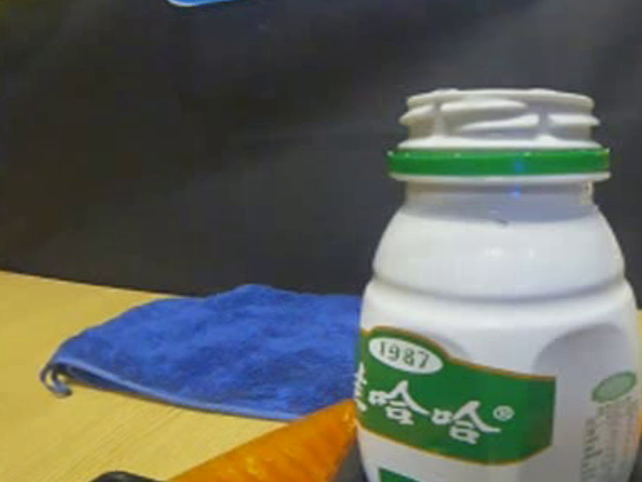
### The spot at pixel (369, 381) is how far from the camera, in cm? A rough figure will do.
That's 9 cm.

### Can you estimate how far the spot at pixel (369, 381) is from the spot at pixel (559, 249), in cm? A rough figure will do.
Looks like 5 cm.

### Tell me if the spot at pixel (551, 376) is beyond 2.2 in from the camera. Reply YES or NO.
YES

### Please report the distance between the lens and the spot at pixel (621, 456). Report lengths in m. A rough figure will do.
0.08 m, roughly.

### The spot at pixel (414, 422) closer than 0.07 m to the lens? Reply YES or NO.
NO

